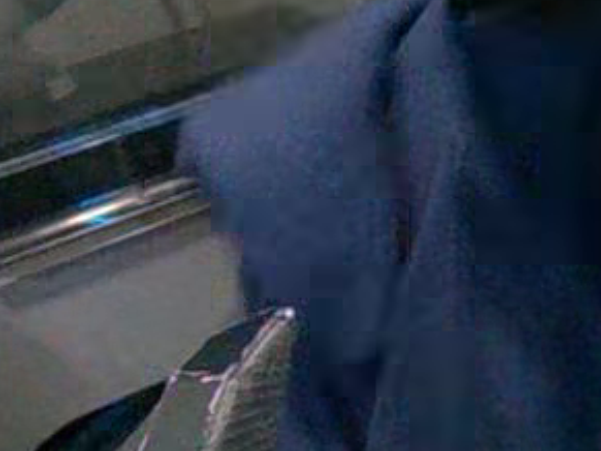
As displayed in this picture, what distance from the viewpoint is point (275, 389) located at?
0.100 metres

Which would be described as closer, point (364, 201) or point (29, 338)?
point (364, 201)

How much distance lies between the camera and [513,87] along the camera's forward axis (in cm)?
17.7

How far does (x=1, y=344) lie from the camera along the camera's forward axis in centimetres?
30.4

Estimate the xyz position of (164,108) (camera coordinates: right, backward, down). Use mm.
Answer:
(-50, -323, -43)

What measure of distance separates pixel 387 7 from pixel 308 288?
0.068 m

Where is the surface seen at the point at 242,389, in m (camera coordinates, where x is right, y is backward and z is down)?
(-0.006, -0.088, 0.017)

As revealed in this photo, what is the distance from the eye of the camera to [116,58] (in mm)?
325

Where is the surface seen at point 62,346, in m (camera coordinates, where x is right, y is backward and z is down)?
(-0.085, -0.318, 0.044)

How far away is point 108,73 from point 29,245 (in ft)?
0.228

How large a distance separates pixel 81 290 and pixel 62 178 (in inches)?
1.59

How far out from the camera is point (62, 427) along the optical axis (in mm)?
334

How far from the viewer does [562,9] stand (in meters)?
0.173

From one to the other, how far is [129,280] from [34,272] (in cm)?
3.3

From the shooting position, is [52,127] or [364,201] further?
[52,127]

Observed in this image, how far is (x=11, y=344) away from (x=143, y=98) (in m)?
0.101

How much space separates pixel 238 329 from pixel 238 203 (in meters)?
0.099

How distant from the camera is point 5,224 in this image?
31.2 cm

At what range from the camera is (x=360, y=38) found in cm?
19.4

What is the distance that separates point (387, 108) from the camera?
0.617 ft
